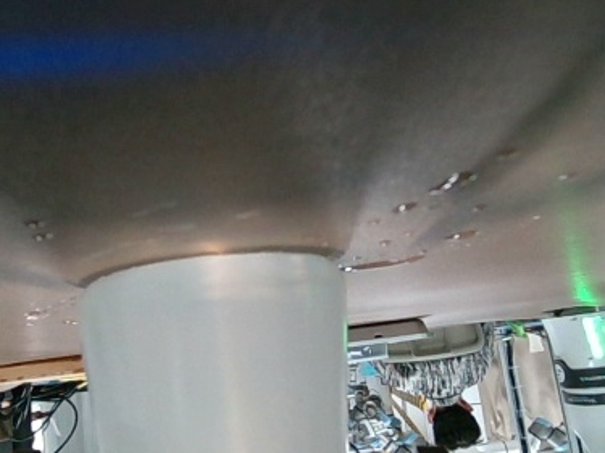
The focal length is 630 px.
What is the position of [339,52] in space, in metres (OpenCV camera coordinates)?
(0.003, -0.016, 0.057)

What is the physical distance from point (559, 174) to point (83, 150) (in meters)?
0.081

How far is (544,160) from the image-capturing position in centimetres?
10.1

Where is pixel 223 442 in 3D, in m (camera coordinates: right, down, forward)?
(-0.017, 0.047, 0.136)

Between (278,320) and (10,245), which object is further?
(278,320)

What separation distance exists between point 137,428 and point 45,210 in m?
0.068

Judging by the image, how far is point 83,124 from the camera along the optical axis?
65 millimetres

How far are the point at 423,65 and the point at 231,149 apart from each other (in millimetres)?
27

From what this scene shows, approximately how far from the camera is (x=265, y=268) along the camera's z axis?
143 millimetres

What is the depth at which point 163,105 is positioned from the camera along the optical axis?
63mm

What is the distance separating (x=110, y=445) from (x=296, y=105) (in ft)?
0.375

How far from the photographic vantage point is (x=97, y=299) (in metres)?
0.152

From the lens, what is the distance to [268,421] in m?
0.138

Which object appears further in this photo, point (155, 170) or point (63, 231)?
point (63, 231)

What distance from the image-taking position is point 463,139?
8.6 cm

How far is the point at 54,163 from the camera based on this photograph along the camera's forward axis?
2.95 inches

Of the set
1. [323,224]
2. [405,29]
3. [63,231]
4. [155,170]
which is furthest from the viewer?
[323,224]

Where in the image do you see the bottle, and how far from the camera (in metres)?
(213, 402), 0.137 metres
